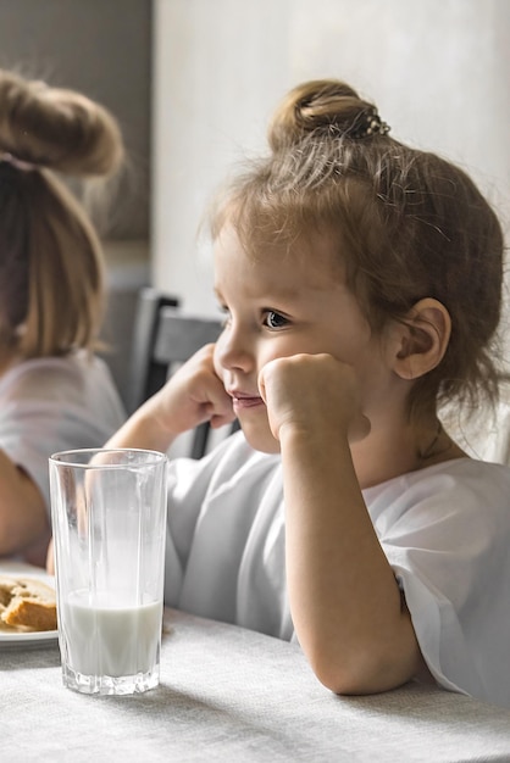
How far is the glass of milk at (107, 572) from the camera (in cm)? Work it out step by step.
Opposite edges: (107, 449), (107, 695)
Physical size ≈ 14.9 cm
Size in pixels = 695 - 449 = 246 px
Focal length ≈ 1740 px
Depth = focal length * physical size / size in pixels = 1740 * 14.9 / 246 = 105.4 cm
